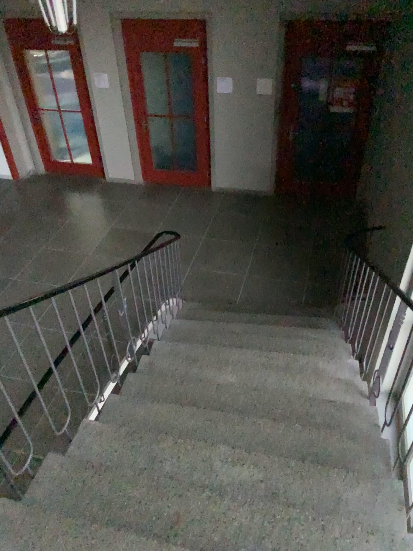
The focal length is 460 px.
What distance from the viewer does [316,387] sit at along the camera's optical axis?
10.1 feet

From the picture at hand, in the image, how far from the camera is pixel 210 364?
11.1ft

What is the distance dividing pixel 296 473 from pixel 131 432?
0.87 meters

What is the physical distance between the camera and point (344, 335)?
4.08 m

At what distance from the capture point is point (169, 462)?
2.19 m

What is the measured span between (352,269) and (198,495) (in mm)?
2866

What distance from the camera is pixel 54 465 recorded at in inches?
81.7

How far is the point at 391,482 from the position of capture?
86.3 inches

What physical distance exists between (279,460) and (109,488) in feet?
2.70

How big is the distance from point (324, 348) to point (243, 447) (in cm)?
168

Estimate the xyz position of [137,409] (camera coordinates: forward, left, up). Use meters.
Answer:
(2.66, 0.40, -0.81)

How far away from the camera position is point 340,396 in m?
2.97

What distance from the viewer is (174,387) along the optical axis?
2967 mm

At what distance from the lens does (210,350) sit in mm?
3641

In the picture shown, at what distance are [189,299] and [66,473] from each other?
9.66 ft

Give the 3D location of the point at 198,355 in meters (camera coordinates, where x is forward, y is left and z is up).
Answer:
(3.54, 0.06, -0.66)

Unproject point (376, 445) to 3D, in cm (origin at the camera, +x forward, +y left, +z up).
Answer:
(244, -92, -94)
